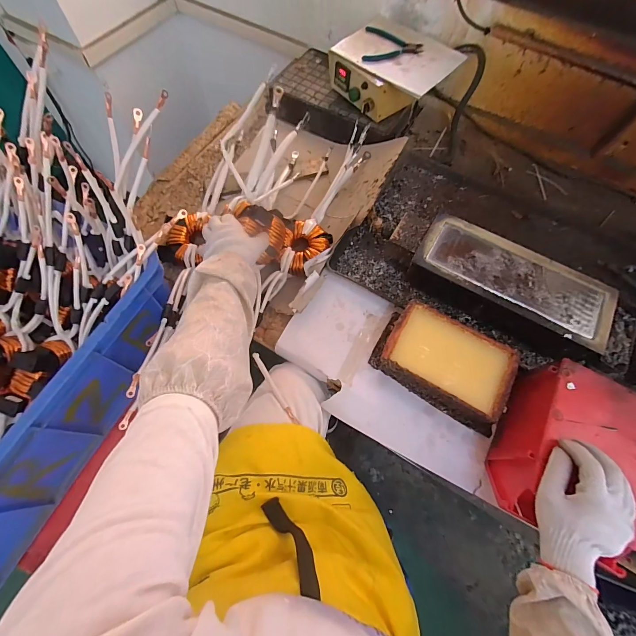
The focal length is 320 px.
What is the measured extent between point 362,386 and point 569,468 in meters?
0.30

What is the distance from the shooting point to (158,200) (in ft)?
2.47

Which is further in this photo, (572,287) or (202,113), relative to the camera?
(202,113)

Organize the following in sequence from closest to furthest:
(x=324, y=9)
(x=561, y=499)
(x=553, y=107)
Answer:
(x=561, y=499) → (x=553, y=107) → (x=324, y=9)

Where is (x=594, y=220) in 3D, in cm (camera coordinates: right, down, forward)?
(65.2, -23.0, 75.4)

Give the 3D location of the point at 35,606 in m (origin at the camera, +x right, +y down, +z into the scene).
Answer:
(-0.125, 0.128, 0.142)

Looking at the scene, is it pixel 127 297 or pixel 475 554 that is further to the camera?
pixel 475 554

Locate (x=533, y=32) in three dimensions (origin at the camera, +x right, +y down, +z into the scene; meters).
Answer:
(0.468, -0.619, 0.695)

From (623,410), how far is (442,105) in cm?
86.1

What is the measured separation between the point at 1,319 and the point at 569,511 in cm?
89.3

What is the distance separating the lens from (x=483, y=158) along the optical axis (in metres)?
0.84

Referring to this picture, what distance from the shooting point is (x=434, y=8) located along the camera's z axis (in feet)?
2.50

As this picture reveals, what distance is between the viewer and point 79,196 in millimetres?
509

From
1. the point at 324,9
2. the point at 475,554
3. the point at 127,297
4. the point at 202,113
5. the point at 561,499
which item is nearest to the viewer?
the point at 561,499

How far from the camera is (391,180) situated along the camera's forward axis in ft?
2.55

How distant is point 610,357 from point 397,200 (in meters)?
0.50

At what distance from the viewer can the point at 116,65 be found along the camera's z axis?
105.1cm

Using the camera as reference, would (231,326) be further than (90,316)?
No

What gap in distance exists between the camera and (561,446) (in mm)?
414

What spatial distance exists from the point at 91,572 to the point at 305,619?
0.471ft

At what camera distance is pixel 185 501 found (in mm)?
222

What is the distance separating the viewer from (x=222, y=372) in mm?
319

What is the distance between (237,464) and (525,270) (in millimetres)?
595
